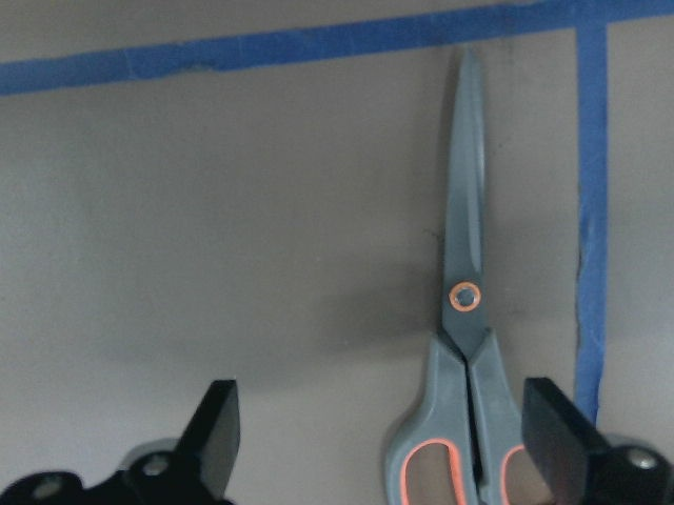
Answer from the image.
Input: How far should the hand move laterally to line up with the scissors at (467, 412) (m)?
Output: 0.03 m to the right to line up with the scissors at (467, 412).
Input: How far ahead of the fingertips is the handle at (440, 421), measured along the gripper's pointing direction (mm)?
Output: Close to 15 mm.
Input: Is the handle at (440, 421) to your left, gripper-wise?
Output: no
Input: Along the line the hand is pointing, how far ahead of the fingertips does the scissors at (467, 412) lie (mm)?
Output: 16 mm forward.
